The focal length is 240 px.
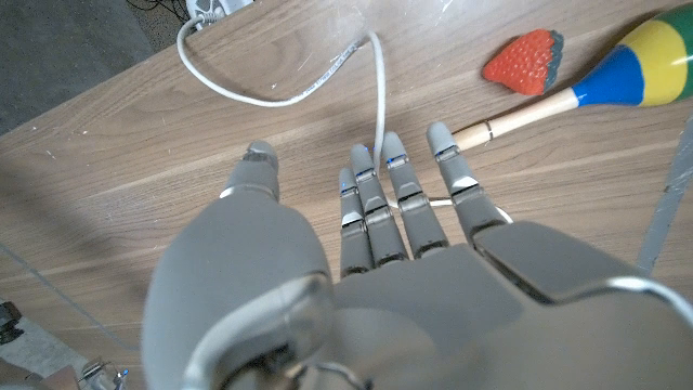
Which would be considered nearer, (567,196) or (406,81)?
(406,81)

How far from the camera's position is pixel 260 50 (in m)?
0.24

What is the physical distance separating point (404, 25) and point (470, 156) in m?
0.14

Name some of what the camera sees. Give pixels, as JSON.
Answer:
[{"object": "thin white Ethernet cable", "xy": [380, 92]}]

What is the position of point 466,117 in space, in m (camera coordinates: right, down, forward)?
(0.123, -0.076, 0.238)

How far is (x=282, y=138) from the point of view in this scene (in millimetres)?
278

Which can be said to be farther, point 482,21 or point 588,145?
point 588,145

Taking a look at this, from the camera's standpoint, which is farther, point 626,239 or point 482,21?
point 626,239

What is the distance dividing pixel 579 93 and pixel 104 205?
59.6 centimetres

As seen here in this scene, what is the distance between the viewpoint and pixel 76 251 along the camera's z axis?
45.2cm

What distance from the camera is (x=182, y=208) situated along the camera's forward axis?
1.170ft

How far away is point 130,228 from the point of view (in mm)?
397

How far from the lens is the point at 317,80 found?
241 mm

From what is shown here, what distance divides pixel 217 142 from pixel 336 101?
0.510 ft

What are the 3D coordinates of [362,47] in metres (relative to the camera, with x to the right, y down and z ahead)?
(0.019, -0.130, 0.222)

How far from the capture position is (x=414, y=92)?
23.3 cm

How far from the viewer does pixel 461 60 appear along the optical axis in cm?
21.5

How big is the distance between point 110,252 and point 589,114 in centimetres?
70.0
